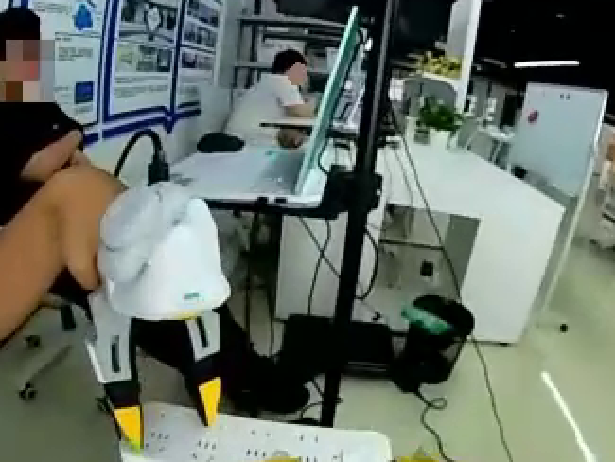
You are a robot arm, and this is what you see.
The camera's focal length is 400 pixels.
Seen from the camera, the spot at (x=203, y=63) lies at a depth of three hundred fifty-eight centimetres.
Comparing how far the spot at (x=614, y=194) and the spot at (x=424, y=303) are from the camera, the nearer is the spot at (x=424, y=303).
In this image, the depth of the spot at (x=614, y=413) is roughly one hundred twenty-seven centimetres.
The spot at (x=146, y=381) has a depth from the camera of one hundred thirty-seven centimetres.
The distance from the camera to the spot at (x=604, y=279) is two hundred seventy-seven centimetres.
The distance between the camera and the spot at (x=209, y=40) comes out to three hundred fifty-six centimetres.
The actual distance between the spot at (x=146, y=381) and the spot at (x=614, y=194) is close to four hundred seventy-three centimetres.
